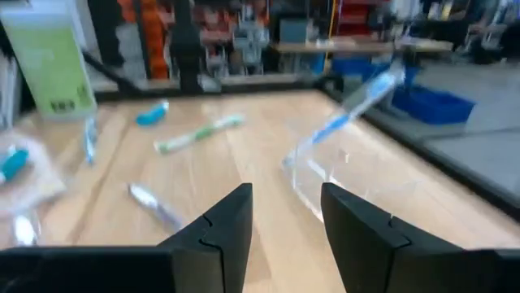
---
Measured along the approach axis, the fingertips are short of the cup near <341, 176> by 25.2 centimeters.
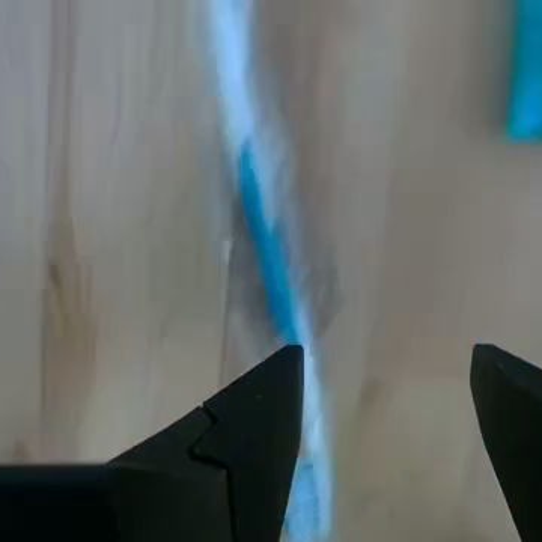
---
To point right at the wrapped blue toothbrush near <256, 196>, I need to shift 3.4 centimeters to the left and 3.0 centimeters up.
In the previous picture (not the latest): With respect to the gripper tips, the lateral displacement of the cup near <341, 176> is 10.7 centimeters to the right.
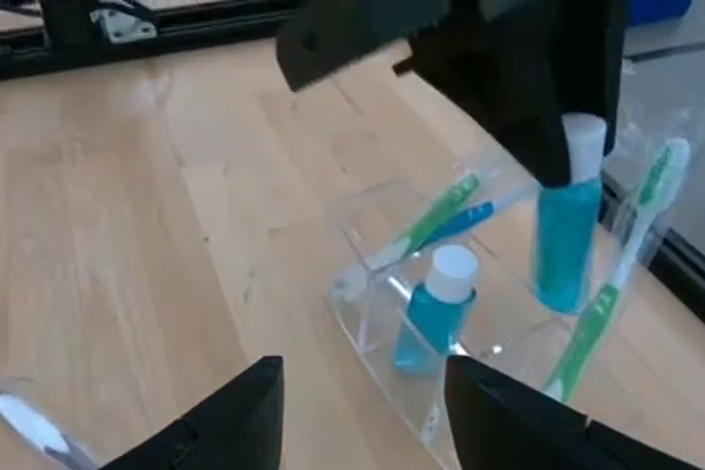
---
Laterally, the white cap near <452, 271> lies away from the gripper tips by 5.6 centimeters to the right.
